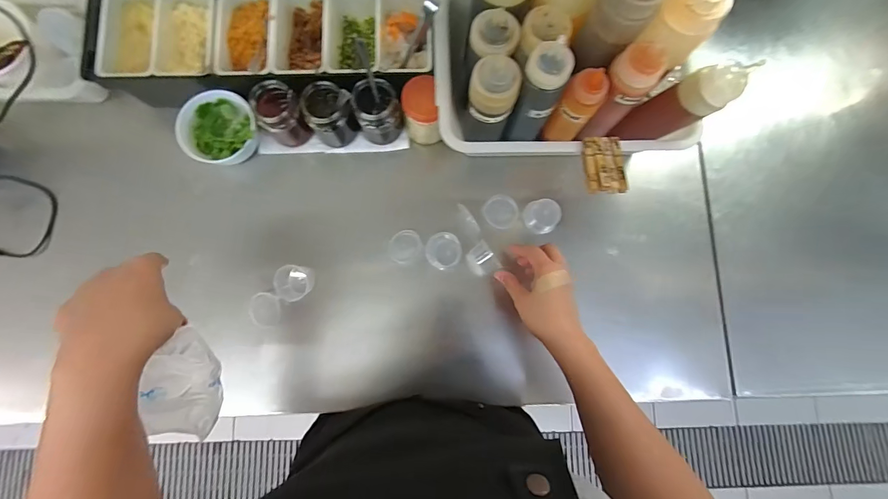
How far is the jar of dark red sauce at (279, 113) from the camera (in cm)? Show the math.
Edges: (265, 80), (291, 147)
True size ≈ 10.6 cm
Size in the image = √((291 - 265)² + (147 - 80)²) = 72 px
Focal length ≈ 380 px
Distance from the camera = focal length × true size / size in the image = 380 × 10.6 / 72 = 55.9 cm
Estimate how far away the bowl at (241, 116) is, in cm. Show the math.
Edges: (174, 128), (256, 128)
True size ≈ 12.0 cm
Size in the image = 256 - 174 = 82 px
Distance from the camera = focal length × true size / size in the image = 380 × 12.0 / 82 = 55.6 cm
